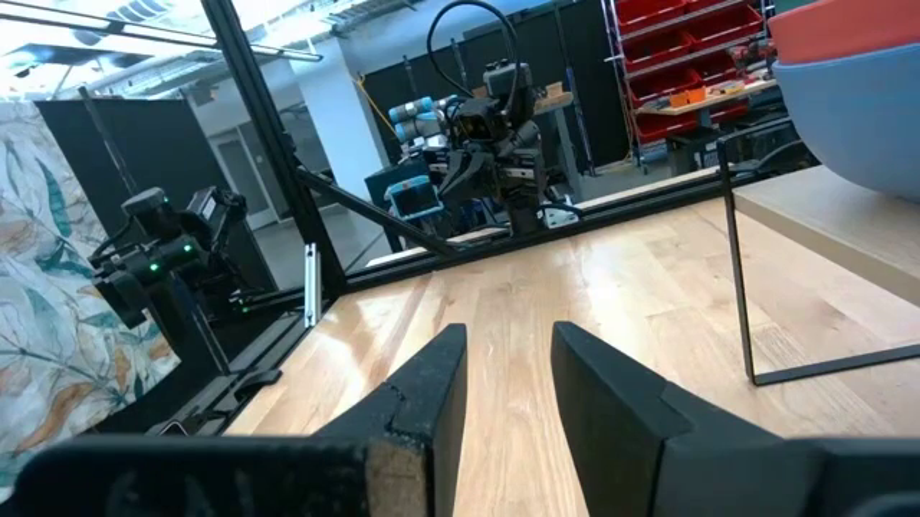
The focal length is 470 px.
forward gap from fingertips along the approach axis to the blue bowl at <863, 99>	0.083 m
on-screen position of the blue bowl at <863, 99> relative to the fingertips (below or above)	above
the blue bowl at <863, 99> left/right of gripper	right
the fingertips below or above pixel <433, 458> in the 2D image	above
